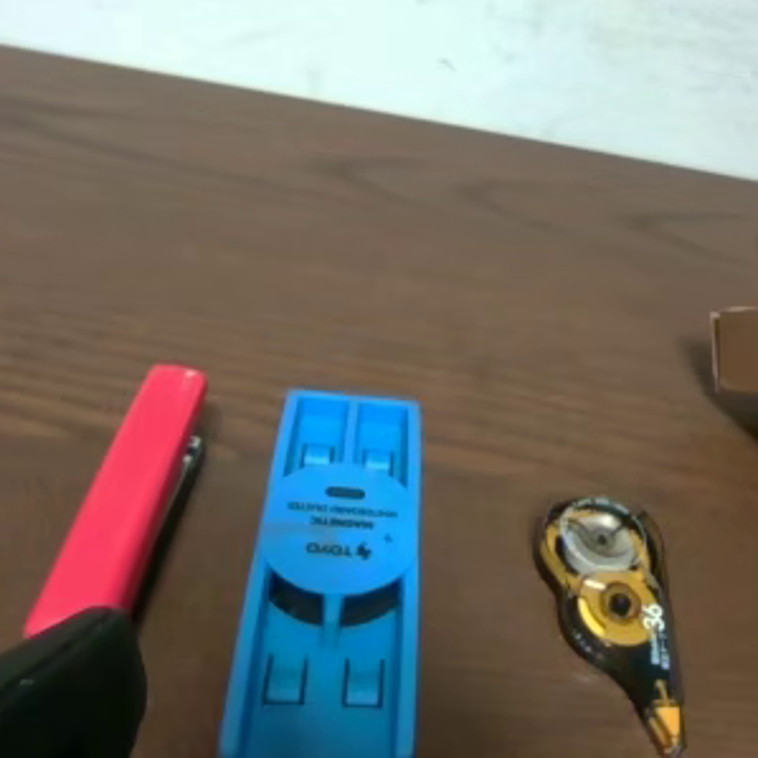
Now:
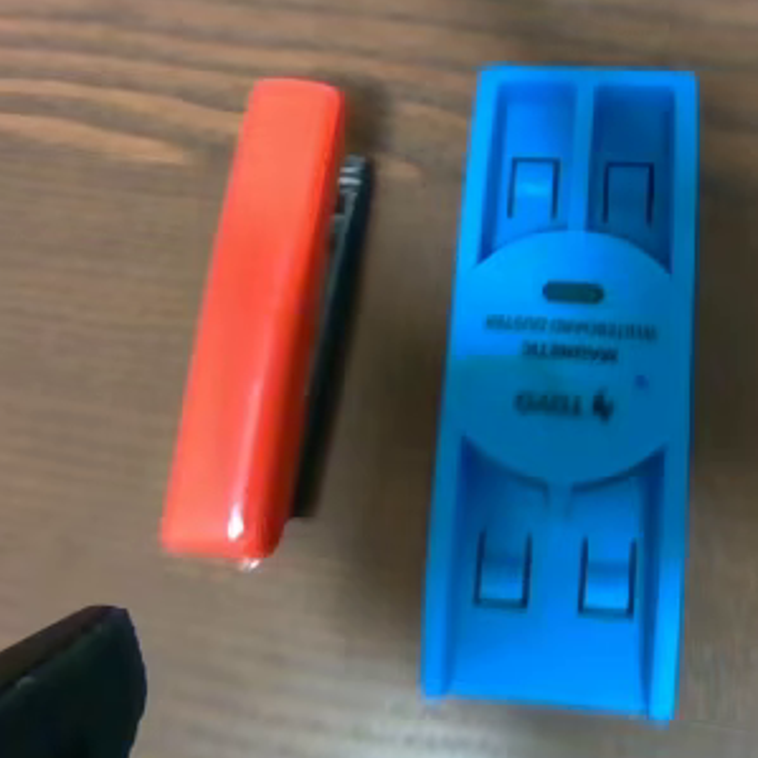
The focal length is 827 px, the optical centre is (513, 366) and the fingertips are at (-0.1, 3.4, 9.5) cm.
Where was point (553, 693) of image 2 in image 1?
out of view
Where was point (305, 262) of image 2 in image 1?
[169, 466]
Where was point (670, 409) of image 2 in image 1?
[407, 554]
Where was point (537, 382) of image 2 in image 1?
[321, 537]
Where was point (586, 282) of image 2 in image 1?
[354, 488]
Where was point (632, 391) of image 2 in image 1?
[383, 544]
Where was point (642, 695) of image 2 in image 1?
out of view
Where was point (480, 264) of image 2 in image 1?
[285, 477]
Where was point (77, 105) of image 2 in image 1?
out of view
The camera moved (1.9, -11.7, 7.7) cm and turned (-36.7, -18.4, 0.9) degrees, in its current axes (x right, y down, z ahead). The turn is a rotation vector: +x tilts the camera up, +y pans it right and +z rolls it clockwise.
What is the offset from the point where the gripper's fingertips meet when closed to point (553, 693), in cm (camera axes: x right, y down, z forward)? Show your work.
Same point in image 1: out of view, so can't triangulate
Depth ≈ 16.9 cm
Right of the camera = (x − centre x) × depth ÷ focal length = (553 − 513) × 16.9 ÷ 827 = 0.8 cm
Down from the camera = (y − centre y) × depth ÷ focal length = (693 − 366) × 16.9 ÷ 827 = 6.7 cm
Offset = (right, down, depth) − fingertips = (0.8, 6.7, 16.9) − (-0.1, 3.4, 9.5) = (0.9, 3.3, 7.4) cm
Between the fingers? no
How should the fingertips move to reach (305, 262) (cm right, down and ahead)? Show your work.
Same point in image 1: (169, 466)
Lens distortion: small
Corrected for the turn = (169, 466) rotated by (36.7, 18.4, -0.9) degrees = (433, -93)
Disparity in y = -93 − 262 = -355 px
Pixels from centre = -93 − 366 = -459 px
Depth = (focal length × move down − pixels from centre × move ahead) ÷ disparity = (827 × (-11.7) − (-459) × 7.7) ÷ (-355) = (-9675.9 − (-3534.3)) ÷ (-355) = -6141.6 ÷ (-355) = 17.3 cm
Right of the camera = (x − centre x) × depth ÷ focal length = (305 − 513) × 17.3 ÷ 827 = -4.4 cm
Down from the camera = (y − centre y) × depth ÷ focal length = (262 − 366) × 17.3 ÷ 827 = -2.2 cm
Offset = (right, down, depth) − fingertips = (-4.4, -2.2, 17.3) − (-0.1, 3.4, 9.5) = (-4.3, -5.6, 7.8) cm
Between the fingers? no
